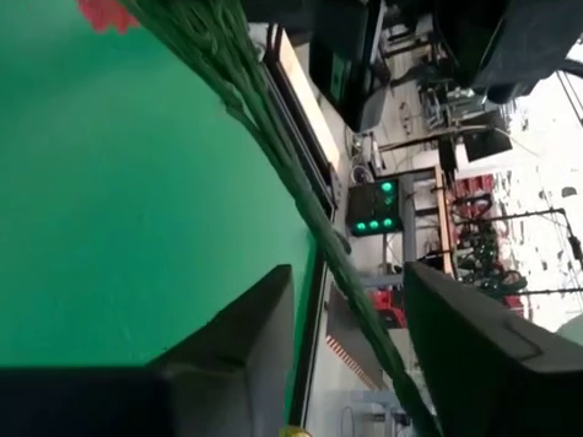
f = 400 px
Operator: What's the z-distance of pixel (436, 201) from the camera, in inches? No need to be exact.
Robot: 144 inches or so.
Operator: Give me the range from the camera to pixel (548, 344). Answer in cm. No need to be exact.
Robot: Estimated at 6 centimetres.
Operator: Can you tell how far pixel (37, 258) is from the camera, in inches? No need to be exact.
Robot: Somewhere near 10 inches.
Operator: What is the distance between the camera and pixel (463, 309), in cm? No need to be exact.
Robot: I'd say 7 centimetres.
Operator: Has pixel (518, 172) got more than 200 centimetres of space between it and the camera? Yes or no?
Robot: Yes
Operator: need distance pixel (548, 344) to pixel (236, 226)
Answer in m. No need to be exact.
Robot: Close to 0.40 metres.
